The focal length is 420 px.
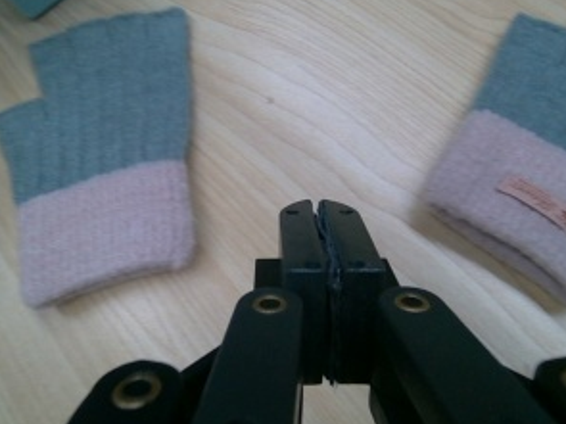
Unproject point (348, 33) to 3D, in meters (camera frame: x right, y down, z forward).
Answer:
(0.035, -0.097, 0.225)

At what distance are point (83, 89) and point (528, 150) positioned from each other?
0.719ft

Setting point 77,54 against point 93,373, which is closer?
point 93,373

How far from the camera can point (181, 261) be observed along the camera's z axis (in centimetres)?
18.0

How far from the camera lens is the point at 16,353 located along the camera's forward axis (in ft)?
0.610

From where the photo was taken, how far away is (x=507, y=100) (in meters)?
0.189

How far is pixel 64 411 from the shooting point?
0.577ft

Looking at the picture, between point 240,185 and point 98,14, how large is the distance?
148 millimetres

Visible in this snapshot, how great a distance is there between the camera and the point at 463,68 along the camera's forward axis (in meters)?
0.210

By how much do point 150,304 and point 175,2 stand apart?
0.577 feet

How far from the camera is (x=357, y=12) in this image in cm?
22.9

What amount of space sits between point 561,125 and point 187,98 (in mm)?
174

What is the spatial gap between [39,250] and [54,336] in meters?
0.039

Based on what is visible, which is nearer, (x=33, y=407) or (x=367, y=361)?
(x=367, y=361)

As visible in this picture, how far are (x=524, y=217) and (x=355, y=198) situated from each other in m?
0.069

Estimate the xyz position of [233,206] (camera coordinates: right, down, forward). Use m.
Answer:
(-0.024, -0.003, 0.198)

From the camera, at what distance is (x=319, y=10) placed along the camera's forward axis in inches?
9.13

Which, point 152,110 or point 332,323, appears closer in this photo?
point 332,323

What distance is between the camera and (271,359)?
2.22 inches

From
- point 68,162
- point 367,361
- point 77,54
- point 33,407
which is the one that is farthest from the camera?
point 77,54

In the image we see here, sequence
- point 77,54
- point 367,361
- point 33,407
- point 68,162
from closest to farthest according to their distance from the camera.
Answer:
point 367,361
point 33,407
point 68,162
point 77,54

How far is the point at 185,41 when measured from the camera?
23.0cm

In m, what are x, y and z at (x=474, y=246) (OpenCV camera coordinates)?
(0.083, 0.015, 0.181)
